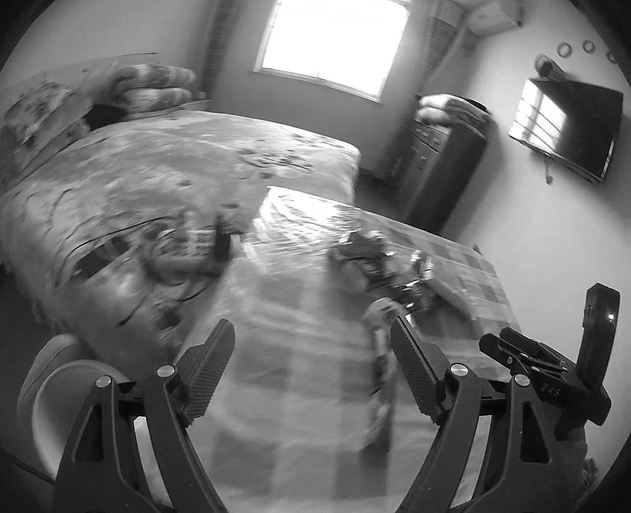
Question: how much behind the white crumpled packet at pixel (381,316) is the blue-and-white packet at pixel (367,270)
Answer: 5.1 cm behind.

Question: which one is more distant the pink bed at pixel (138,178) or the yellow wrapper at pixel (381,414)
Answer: The pink bed is the farther one.

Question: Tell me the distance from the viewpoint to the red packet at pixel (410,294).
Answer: The camera is 34.7 cm from the red packet at pixel (410,294).

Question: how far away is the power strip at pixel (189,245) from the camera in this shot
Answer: Roughly 43.6 cm.

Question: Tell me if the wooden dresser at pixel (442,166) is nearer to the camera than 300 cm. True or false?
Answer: true

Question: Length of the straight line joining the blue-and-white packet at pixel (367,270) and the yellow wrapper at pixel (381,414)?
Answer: The distance is about 20.7 cm.

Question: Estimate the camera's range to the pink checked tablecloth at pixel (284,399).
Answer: Somewhere near 21.1 cm.

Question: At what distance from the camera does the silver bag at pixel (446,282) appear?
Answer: About 36.4 cm from the camera.

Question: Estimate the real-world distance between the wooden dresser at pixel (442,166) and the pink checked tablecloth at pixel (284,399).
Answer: Best guess: 169.3 cm.

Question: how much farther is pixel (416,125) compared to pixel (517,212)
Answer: Close to 107.6 cm.

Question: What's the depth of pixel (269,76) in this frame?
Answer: Depth: 210.5 cm.

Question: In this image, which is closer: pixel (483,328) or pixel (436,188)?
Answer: Pixel (483,328) is closest.

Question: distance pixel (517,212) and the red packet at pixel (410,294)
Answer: 107.9 cm or so.

